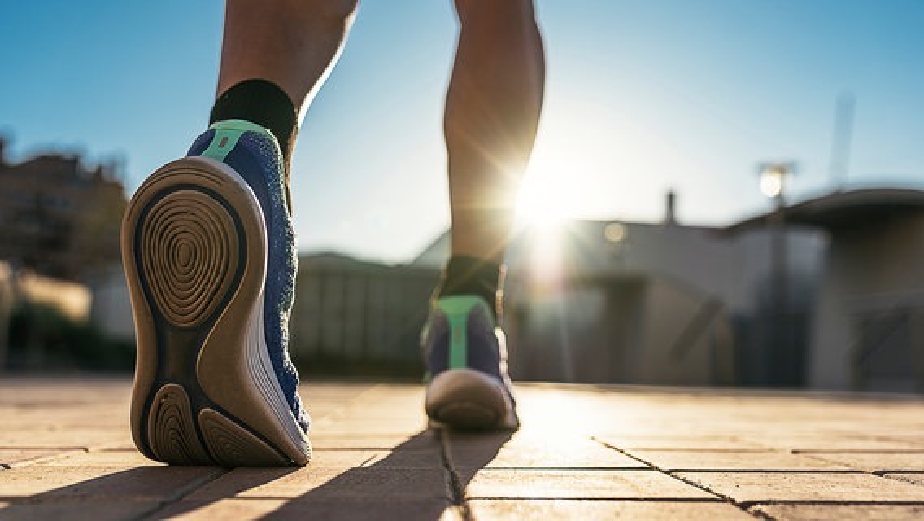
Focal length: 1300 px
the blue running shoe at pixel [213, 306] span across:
10 centimetres
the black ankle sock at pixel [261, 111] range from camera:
90 centimetres
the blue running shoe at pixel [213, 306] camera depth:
82 centimetres
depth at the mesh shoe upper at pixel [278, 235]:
88 centimetres
